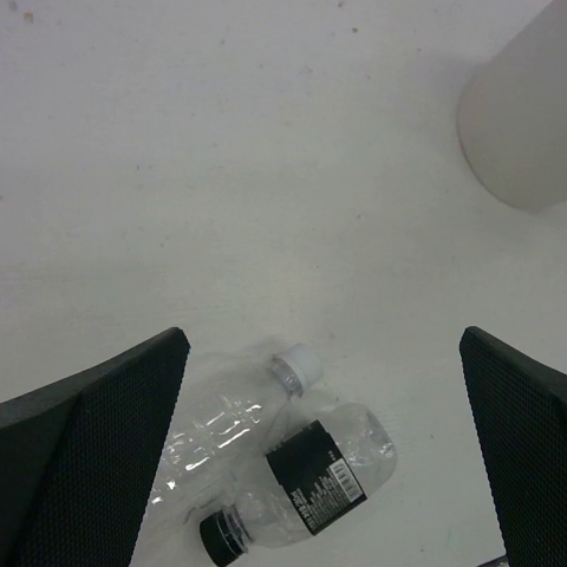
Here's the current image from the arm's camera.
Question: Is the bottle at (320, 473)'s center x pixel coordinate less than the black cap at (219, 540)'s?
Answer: no

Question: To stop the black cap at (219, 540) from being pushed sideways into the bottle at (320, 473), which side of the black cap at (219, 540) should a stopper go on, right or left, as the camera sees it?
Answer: right

